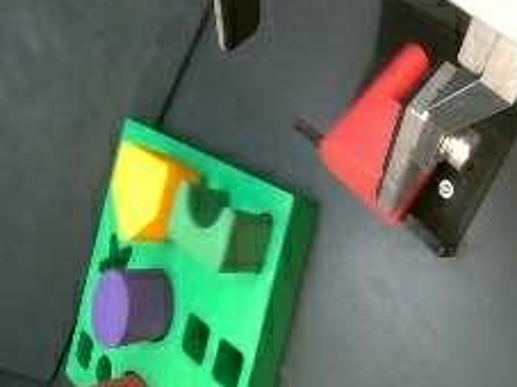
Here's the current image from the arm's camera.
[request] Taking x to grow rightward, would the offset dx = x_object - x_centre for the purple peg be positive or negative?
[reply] negative
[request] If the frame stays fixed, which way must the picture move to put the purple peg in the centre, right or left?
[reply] right
